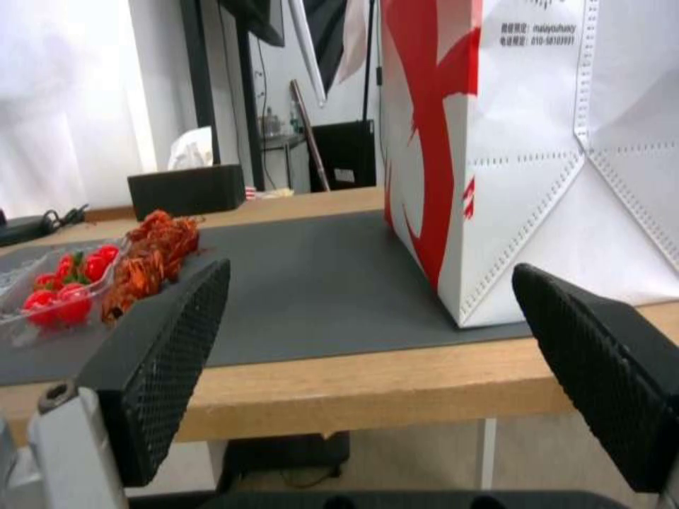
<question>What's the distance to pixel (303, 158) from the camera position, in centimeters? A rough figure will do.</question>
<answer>Approx. 259 cm</answer>
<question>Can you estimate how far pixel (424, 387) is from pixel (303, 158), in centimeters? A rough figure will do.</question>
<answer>Approx. 247 cm</answer>
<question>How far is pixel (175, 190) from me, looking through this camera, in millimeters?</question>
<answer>Approx. 763 mm</answer>
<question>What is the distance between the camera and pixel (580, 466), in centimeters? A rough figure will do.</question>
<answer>Approx. 114 cm</answer>
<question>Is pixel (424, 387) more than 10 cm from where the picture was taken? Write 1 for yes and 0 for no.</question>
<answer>1</answer>
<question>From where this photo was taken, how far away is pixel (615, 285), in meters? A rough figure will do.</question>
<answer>Approx. 0.26 m</answer>
